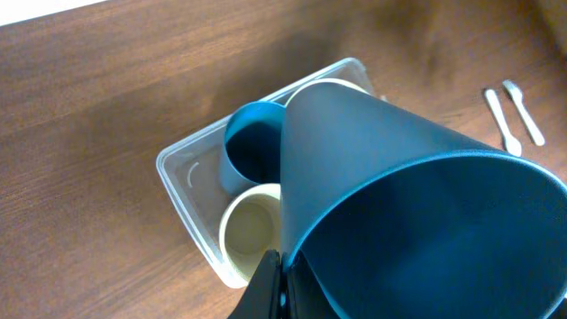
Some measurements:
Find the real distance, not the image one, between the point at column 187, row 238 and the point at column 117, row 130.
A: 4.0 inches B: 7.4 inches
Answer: B: 7.4 inches
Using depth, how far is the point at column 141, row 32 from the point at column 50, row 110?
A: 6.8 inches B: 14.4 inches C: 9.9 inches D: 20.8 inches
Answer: A: 6.8 inches
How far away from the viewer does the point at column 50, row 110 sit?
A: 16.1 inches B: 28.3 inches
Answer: A: 16.1 inches
